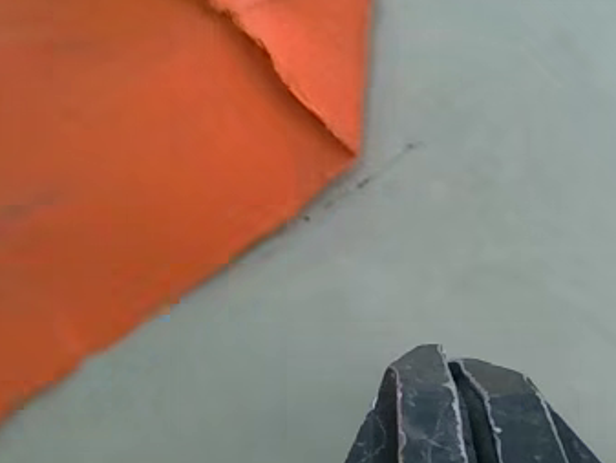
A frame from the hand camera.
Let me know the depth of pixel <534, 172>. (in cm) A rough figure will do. The z-distance from the camera to pixel <534, 172> is 13 cm.
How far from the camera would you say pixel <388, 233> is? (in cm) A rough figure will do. Pixel <388, 233> is at a depth of 13 cm.
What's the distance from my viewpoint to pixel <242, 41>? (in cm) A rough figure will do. Pixel <242, 41> has a depth from the camera of 14 cm.
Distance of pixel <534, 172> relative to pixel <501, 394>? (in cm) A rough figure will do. The real-world distance between pixel <501, 394> and pixel <534, 172> is approximately 7 cm.
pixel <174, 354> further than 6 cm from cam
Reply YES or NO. YES.
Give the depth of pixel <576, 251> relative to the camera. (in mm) Pixel <576, 251> has a depth from the camera of 124 mm.
